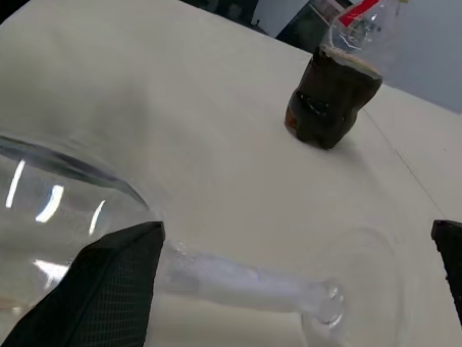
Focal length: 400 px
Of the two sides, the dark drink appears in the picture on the right.
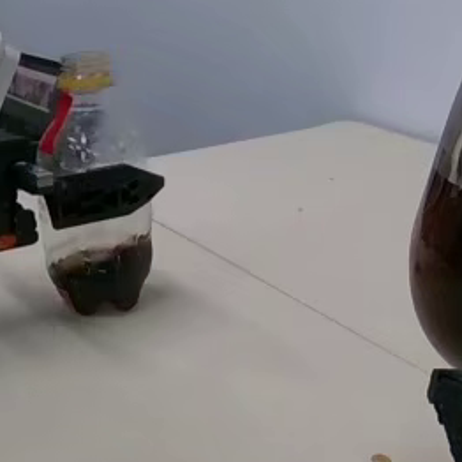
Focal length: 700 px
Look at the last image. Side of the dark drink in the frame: left.
